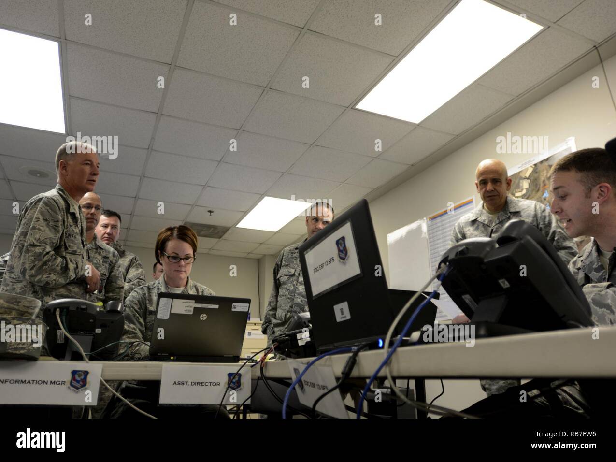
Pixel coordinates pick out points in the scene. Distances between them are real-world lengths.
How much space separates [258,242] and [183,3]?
13.9 ft

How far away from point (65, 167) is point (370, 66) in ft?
5.82

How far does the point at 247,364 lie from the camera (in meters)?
1.15

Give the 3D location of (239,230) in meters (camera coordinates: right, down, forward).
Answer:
(-0.91, -0.01, 5.55)

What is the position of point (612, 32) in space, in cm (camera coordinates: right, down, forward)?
(167, -109, 229)

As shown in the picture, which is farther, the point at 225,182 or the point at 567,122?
the point at 225,182

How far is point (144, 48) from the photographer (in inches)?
93.6

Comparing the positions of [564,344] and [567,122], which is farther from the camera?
[567,122]

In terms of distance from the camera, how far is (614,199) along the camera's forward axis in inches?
56.7

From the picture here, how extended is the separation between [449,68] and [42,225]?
2360 millimetres

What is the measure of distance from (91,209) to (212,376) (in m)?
1.90

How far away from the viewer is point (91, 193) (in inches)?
105

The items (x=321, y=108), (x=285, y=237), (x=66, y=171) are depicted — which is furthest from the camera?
(x=285, y=237)

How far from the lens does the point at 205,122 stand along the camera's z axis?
3.10 m

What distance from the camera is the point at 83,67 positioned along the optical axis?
99.4 inches

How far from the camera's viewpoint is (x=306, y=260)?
100 cm

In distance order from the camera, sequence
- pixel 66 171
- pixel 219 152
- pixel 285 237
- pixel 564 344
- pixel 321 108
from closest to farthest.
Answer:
1. pixel 564 344
2. pixel 66 171
3. pixel 321 108
4. pixel 219 152
5. pixel 285 237

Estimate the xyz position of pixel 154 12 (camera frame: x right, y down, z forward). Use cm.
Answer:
(-80, -113, 214)

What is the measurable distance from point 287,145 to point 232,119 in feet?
1.80

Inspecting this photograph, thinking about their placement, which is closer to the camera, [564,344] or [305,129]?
[564,344]

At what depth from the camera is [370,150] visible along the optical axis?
355 cm

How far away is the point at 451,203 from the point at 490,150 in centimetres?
55

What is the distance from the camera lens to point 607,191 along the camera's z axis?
1448 millimetres
